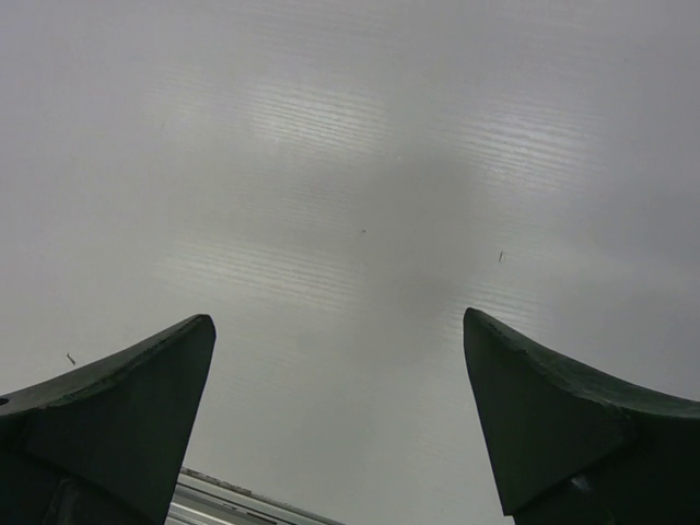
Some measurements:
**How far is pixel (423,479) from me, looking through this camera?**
around 12.6 in

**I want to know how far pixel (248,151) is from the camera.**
around 11.7 in

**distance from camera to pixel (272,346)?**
around 12.8 in

